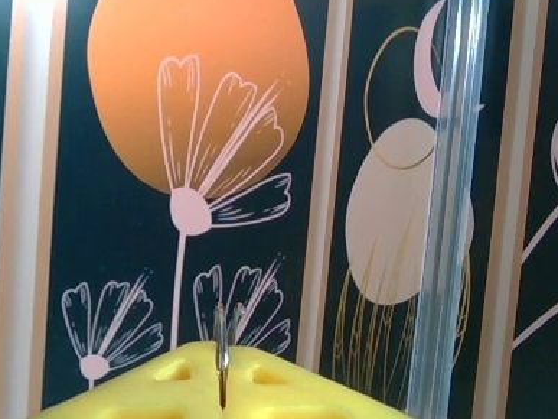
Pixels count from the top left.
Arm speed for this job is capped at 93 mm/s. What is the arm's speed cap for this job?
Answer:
93 mm/s
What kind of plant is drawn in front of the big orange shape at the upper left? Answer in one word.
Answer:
Flower
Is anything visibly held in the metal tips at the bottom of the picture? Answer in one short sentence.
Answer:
No, nothing can be seen held in the metal tips.
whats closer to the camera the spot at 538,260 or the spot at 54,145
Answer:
The spot at 54,145
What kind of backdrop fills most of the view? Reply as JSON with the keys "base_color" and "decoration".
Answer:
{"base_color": "dark blue-green", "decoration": "printed botanical shapes and vertical stripes"}
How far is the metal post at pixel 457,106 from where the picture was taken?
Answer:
81.6 centimeters
